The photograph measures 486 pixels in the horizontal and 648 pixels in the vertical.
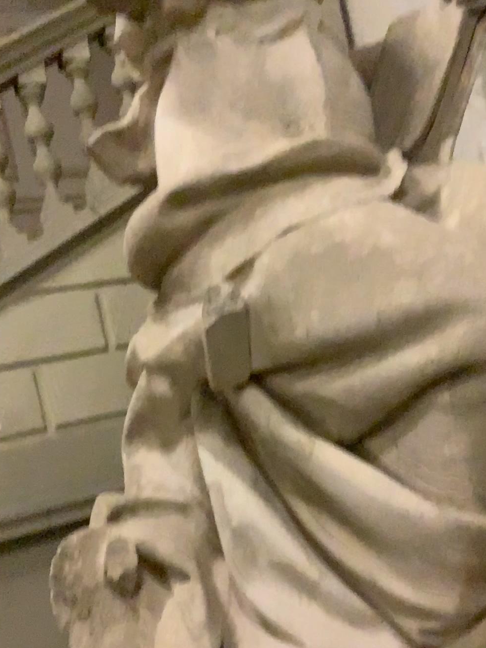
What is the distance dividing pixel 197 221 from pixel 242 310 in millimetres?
281

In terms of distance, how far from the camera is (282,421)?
1.79m

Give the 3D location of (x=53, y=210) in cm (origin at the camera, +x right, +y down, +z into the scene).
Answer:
(-84, -50, 351)

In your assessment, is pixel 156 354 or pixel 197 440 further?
pixel 197 440

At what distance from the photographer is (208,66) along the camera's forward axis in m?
2.04

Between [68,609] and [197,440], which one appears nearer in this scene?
[68,609]

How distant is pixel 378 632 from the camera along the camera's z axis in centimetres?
181

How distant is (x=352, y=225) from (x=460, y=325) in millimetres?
325

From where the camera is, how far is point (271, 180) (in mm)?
1819

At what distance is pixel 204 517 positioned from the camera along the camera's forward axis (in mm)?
1989

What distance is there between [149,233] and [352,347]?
1.98 feet

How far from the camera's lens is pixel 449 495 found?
163 cm

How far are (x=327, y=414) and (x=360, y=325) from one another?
211 mm

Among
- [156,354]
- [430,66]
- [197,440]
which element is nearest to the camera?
[156,354]

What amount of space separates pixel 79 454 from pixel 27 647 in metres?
0.83

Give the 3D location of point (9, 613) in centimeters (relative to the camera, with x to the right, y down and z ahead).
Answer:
(-86, 107, 284)

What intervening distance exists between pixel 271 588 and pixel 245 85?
122 cm

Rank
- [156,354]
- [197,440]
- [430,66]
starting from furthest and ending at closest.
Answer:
[430,66], [197,440], [156,354]

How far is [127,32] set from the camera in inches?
84.4

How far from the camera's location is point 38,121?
3.76 m

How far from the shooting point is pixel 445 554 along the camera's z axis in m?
1.66

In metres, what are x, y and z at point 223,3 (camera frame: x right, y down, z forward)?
(-0.05, -0.82, 2.06)
